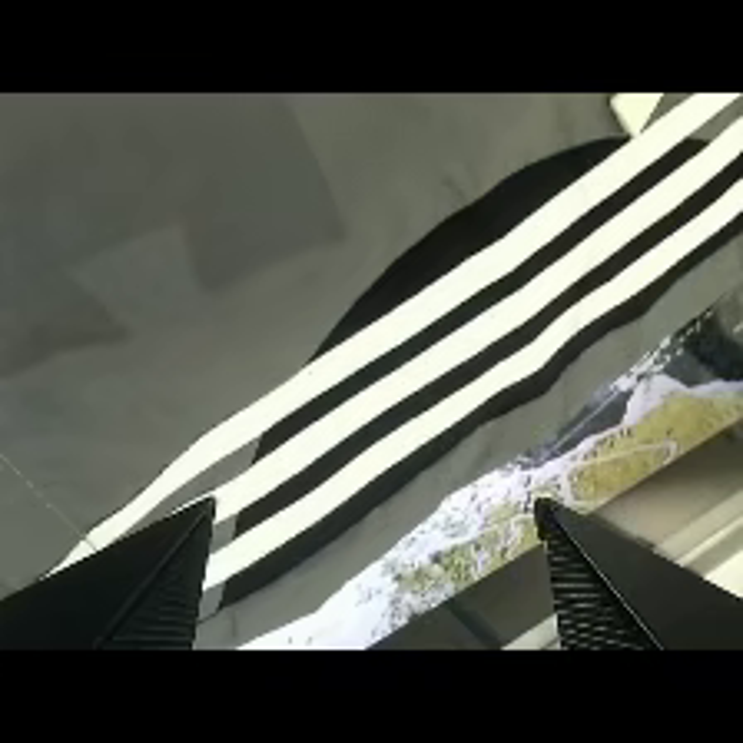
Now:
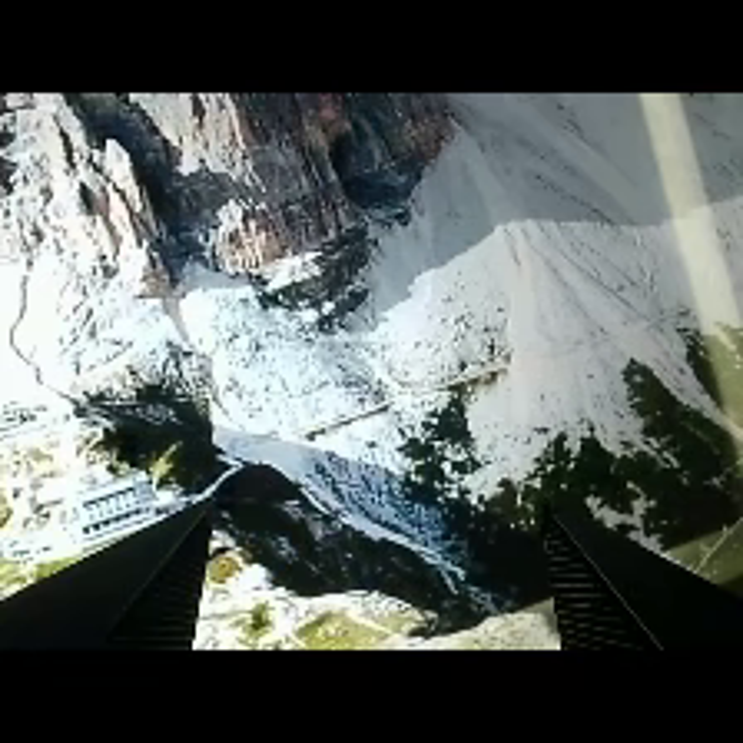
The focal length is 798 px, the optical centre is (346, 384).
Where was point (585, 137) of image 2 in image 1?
out of view
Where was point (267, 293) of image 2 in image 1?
out of view
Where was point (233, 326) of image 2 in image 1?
out of view
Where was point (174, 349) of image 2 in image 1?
out of view
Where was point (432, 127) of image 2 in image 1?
out of view
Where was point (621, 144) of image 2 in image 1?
out of view
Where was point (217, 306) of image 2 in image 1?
out of view
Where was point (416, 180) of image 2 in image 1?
out of view
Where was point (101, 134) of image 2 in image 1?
out of view
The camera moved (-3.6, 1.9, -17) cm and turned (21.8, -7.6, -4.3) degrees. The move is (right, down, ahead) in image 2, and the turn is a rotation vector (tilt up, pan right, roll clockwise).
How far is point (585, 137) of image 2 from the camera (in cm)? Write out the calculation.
In image 1: out of view, so can't triangulate
Estimated depth: about 47.7 cm
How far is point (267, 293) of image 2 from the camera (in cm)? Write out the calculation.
In image 1: out of view, so can't triangulate
Estimated depth: about 44.5 cm
